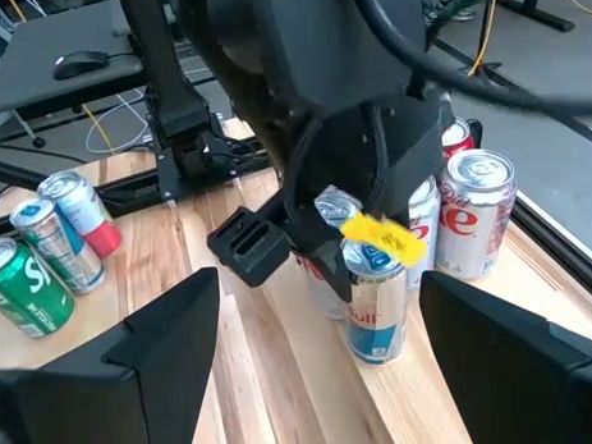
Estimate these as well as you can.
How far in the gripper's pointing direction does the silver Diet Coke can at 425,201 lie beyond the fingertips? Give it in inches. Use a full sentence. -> The fingertips would draw even with the silver Diet Coke can at 425,201 after a forward move of 9.2 inches.
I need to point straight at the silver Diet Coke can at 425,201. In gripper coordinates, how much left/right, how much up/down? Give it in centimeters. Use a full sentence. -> The alignment correction needed for the silver Diet Coke can at 425,201 in the gripper frame is 10.1 centimeters right and 5.7 centimeters down.
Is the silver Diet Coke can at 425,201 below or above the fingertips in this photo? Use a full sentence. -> The silver Diet Coke can at 425,201 appears above the fingertips in the photo.
